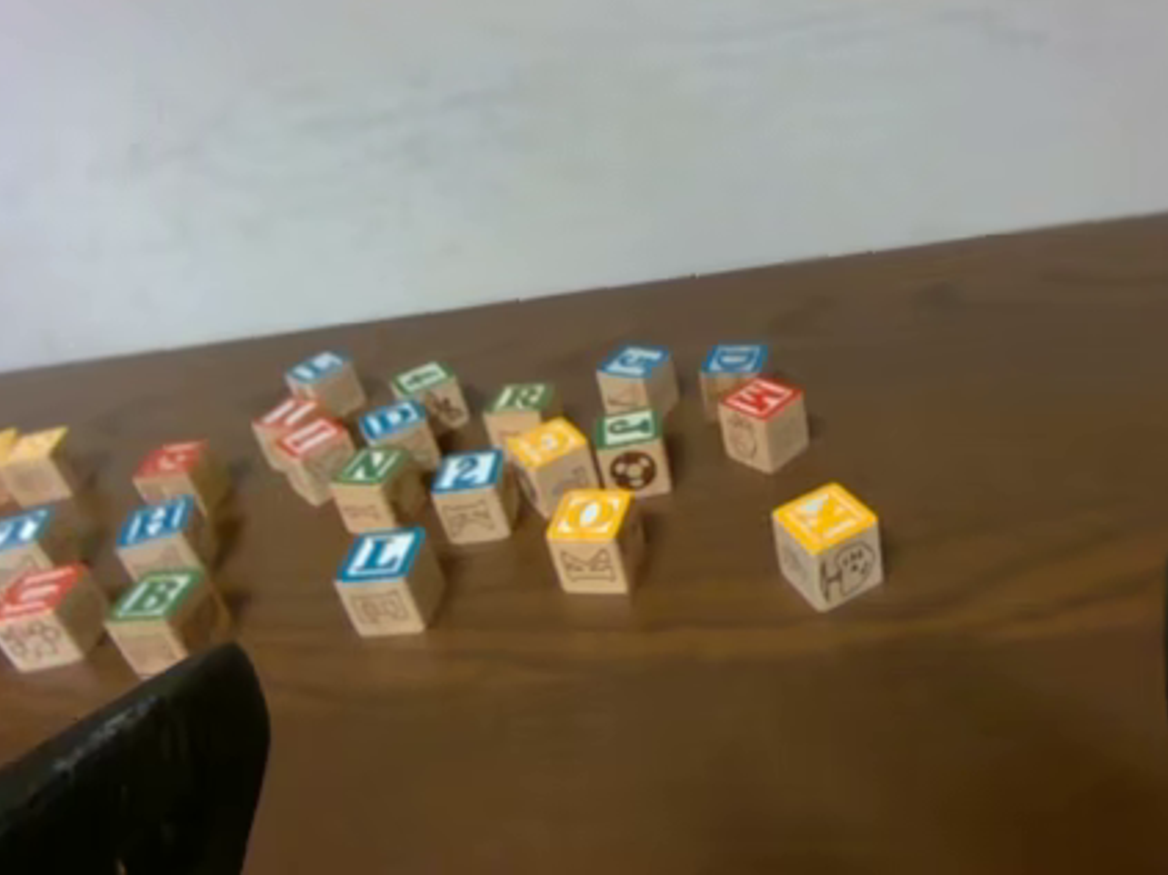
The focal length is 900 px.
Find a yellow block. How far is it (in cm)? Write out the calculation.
Location: (826, 514)
Edges: (792, 534), (856, 502)
Span in the image = √((856 − 792)² + (534 − 502)²) = 72 px
Actual span ≈ 2.8 cm
Distance = focal length × actual span ÷ span in the image = 900 × 2.8 ÷ 72 = 35.0 cm
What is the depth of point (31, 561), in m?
0.418
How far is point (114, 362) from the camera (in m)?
0.670
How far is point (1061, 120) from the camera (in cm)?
57.4
